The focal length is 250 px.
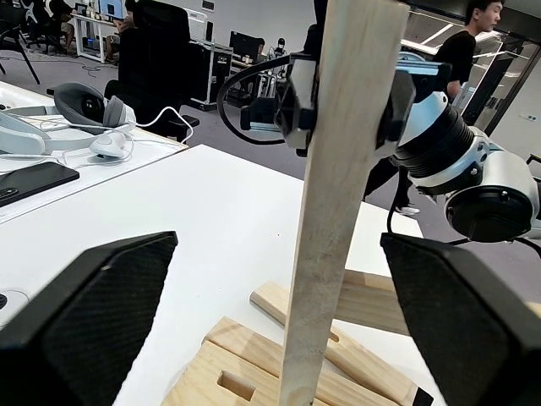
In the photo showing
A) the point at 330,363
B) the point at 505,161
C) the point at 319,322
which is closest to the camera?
the point at 319,322

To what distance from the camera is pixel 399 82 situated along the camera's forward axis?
0.100m

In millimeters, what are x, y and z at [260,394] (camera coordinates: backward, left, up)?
(-242, 14, -162)

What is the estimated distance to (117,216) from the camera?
437 millimetres

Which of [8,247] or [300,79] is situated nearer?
[300,79]

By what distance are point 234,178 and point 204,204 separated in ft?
0.521

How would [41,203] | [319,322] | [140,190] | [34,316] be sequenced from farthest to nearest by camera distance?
[140,190] → [41,203] → [319,322] → [34,316]

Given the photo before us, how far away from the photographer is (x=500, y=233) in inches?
9.97

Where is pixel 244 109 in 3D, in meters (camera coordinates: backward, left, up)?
(-0.150, 0.018, 0.066)

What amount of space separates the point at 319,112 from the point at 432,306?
70 millimetres

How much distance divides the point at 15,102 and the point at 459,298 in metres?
1.075

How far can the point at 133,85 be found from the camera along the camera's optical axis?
1.481 metres

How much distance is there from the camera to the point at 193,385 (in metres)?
0.235

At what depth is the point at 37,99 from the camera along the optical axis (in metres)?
0.754

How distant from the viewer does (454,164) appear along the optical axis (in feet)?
0.825

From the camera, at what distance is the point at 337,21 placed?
8.0 cm

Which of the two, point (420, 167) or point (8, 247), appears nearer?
point (420, 167)

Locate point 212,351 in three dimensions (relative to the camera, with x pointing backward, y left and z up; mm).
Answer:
(-265, 65, -133)

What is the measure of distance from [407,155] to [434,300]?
225mm

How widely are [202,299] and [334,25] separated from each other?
32.6cm

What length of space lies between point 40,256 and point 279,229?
366mm

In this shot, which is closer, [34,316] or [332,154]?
[34,316]

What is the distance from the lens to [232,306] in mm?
340
